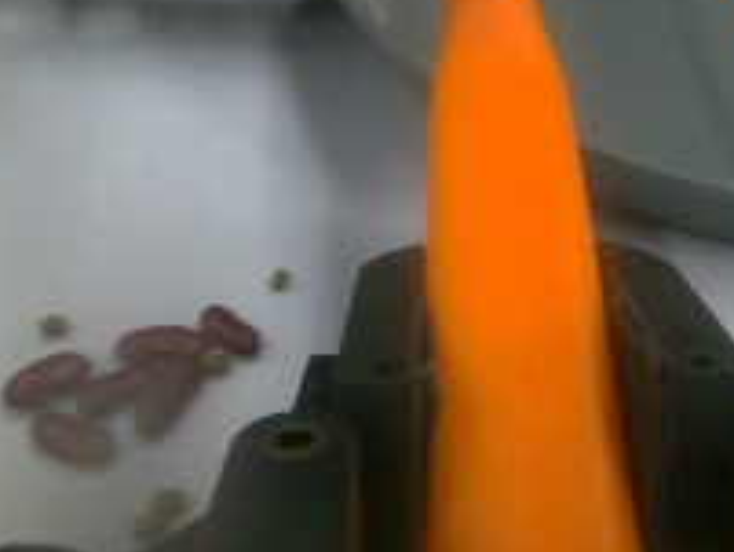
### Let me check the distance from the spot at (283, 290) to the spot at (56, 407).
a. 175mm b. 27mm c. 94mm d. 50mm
d.

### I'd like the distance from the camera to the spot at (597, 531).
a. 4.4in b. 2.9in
b.

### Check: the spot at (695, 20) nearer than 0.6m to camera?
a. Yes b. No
a.

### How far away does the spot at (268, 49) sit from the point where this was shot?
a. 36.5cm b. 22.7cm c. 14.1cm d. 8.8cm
b.

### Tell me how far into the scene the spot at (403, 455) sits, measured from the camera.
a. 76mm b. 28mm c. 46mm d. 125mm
a.

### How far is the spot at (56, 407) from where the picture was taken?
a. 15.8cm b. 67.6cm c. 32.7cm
a.

